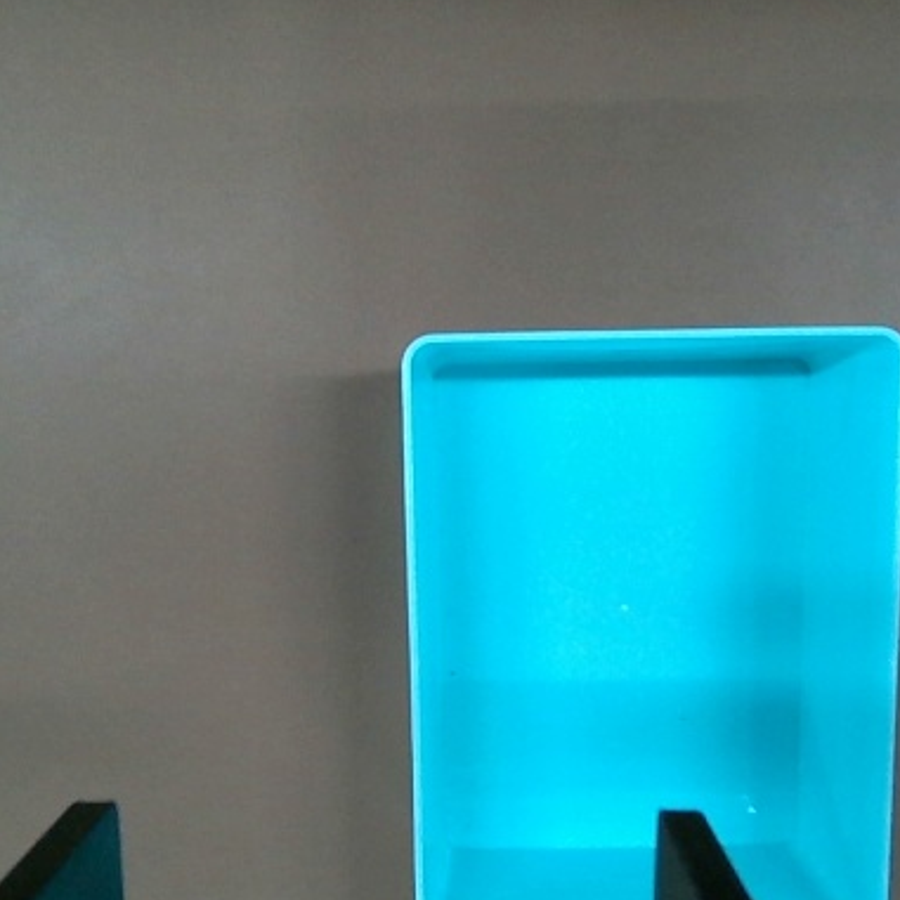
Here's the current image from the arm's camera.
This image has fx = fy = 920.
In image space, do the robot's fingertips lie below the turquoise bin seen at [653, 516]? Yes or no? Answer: Yes.
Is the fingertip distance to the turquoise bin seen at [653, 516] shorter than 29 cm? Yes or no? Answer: No.
